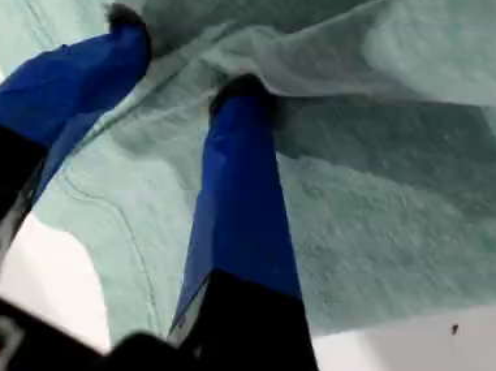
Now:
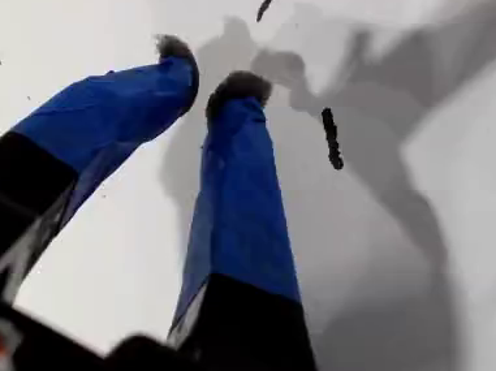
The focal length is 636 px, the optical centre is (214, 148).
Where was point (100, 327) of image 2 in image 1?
out of view
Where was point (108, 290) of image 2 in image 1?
out of view
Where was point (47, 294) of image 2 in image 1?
out of view
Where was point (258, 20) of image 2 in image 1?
out of view
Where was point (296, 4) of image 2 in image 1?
out of view
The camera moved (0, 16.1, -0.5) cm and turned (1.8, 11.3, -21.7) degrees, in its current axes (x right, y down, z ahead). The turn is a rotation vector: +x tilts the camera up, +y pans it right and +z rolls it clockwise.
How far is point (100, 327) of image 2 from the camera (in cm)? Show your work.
Same point in image 1: out of view, so can't triangulate
Depth ≈ 23.7 cm
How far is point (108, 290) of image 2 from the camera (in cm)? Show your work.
Same point in image 1: out of view, so can't triangulate
Depth ≈ 23.2 cm
